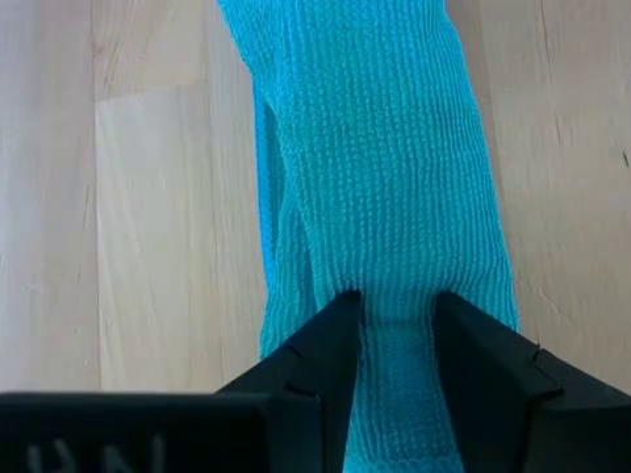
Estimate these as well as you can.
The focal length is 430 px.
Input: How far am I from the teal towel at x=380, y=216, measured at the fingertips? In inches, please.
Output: 1.0 in
